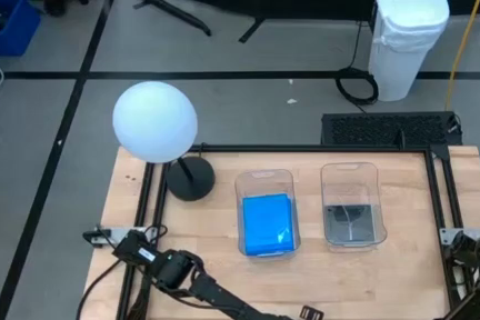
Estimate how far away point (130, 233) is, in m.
0.919
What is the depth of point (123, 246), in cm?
89.9
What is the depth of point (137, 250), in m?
0.857
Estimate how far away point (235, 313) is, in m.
0.694
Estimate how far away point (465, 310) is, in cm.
68.0
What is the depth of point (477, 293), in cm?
65.6
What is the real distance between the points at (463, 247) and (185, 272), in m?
0.673
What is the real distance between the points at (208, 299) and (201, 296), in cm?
1.5
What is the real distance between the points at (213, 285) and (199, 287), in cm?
2.8
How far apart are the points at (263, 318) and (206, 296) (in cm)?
12.4
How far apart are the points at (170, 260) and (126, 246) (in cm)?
24.2
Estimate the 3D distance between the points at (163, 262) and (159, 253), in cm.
6.1
